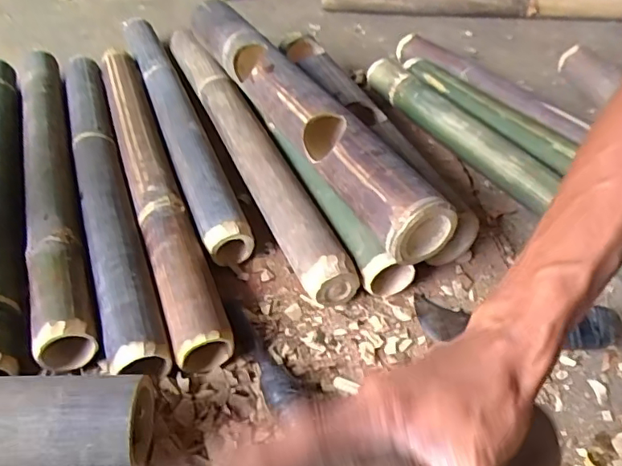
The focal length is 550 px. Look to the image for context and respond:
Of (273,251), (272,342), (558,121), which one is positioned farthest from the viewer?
(558,121)

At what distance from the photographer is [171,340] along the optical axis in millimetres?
529

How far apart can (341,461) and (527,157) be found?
1.859 feet

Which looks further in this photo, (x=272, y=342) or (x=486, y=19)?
(x=486, y=19)

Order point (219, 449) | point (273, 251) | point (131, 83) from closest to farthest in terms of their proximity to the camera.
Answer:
point (219, 449) → point (273, 251) → point (131, 83)

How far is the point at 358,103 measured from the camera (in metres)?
0.763

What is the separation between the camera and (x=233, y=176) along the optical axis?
29.47 inches

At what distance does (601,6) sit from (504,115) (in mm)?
477

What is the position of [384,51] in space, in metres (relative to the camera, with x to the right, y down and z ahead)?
(0.138, -0.341, 1.038)

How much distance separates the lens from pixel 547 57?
99.6cm

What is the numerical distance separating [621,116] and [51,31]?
1.131 metres

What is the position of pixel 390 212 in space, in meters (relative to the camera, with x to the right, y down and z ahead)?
(0.077, -0.020, 0.529)

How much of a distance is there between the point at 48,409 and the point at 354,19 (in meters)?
0.908

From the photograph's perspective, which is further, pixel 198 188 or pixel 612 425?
pixel 198 188

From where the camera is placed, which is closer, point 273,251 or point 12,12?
point 273,251

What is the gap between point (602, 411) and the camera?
52.9 centimetres

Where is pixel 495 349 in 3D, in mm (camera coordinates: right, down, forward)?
(92, 58, 277)

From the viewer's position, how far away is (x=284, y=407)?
49.9cm

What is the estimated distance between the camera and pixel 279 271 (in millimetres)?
646

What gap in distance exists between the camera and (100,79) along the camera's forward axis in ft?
2.986

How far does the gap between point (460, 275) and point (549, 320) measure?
1.212ft

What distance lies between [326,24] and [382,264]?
69.7 centimetres

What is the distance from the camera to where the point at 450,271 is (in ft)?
2.114
